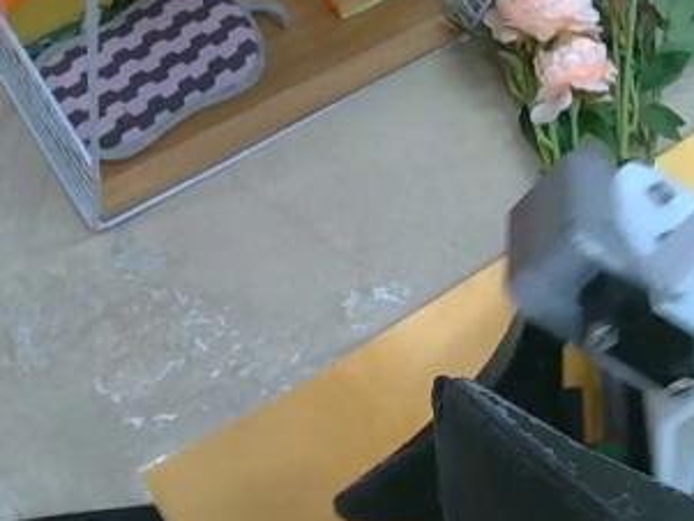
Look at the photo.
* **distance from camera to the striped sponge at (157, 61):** 0.555 m.
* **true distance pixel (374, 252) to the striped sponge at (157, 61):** 0.183 m.
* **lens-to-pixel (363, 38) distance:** 0.621 m.
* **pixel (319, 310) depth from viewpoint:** 0.560 m.
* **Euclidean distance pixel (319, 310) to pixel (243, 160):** 0.110 m.
